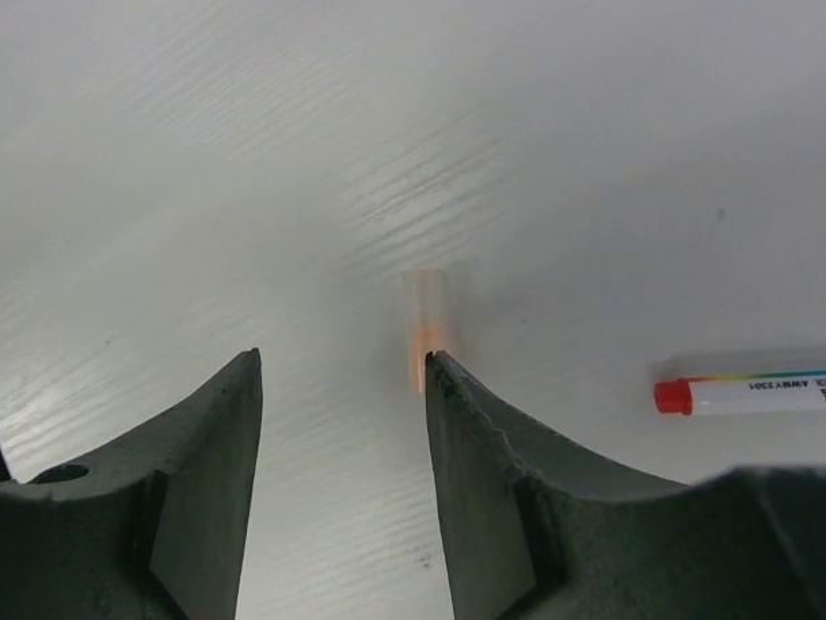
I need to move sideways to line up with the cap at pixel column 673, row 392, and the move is 0.092 m right.
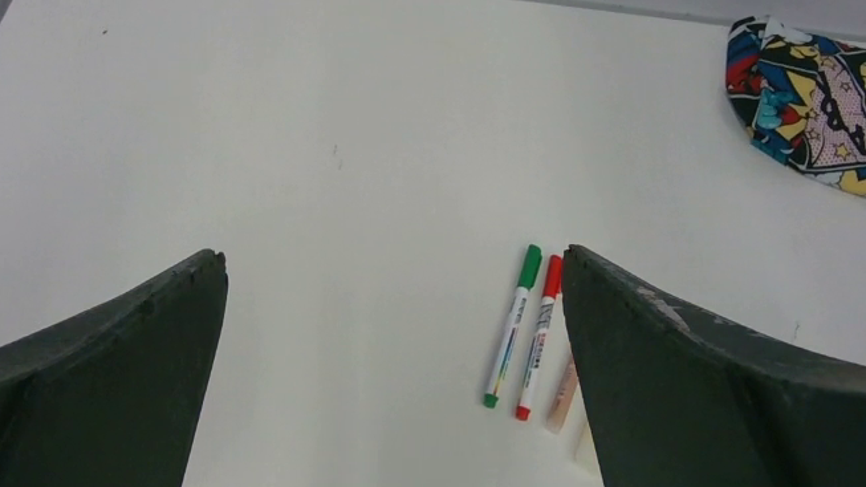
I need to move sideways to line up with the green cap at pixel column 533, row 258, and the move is 0.115 m right.
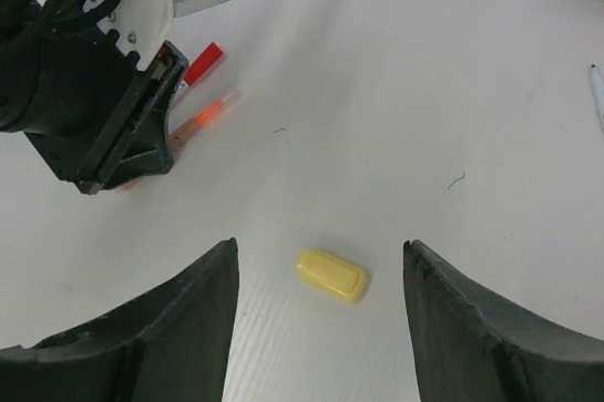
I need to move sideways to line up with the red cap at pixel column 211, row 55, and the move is 0.090 m left.
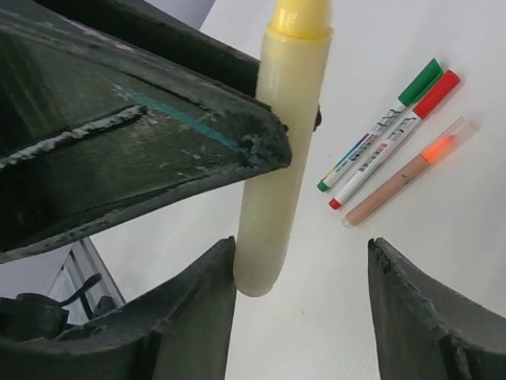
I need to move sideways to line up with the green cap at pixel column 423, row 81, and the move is 0.094 m right.
